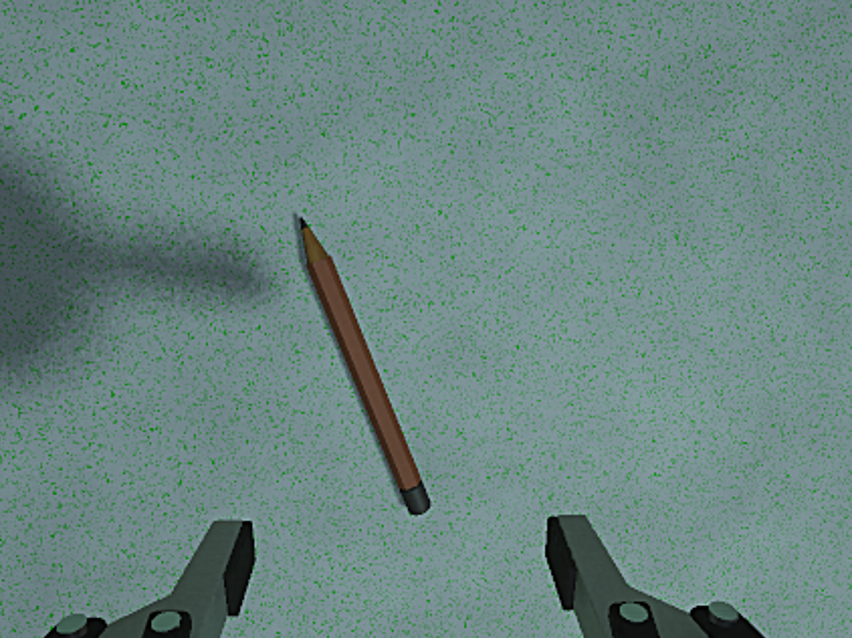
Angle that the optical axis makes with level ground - 76°
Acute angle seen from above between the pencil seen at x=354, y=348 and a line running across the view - 69°
